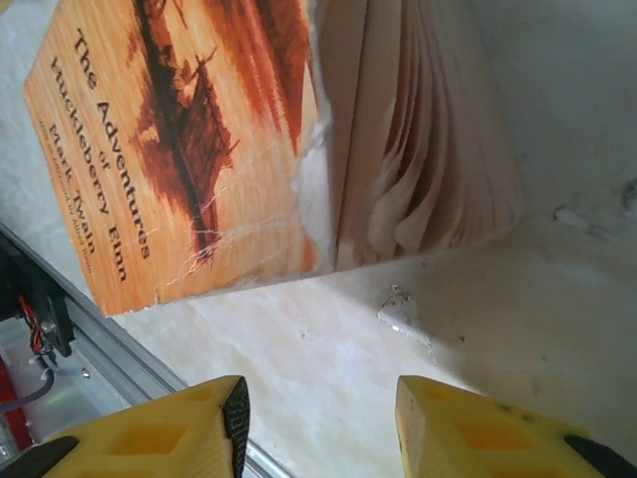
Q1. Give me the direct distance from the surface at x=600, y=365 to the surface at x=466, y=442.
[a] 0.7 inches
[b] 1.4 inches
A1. [b] 1.4 inches

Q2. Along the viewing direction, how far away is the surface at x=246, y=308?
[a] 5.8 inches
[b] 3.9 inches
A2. [a] 5.8 inches

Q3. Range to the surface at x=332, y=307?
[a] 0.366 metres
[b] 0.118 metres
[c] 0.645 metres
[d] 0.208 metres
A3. [b] 0.118 metres

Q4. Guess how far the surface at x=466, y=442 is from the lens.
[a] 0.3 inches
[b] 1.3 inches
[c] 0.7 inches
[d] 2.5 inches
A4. [d] 2.5 inches

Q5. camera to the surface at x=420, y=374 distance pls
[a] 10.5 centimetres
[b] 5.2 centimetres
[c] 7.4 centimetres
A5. [a] 10.5 centimetres

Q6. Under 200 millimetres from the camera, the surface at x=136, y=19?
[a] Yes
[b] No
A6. [a] Yes

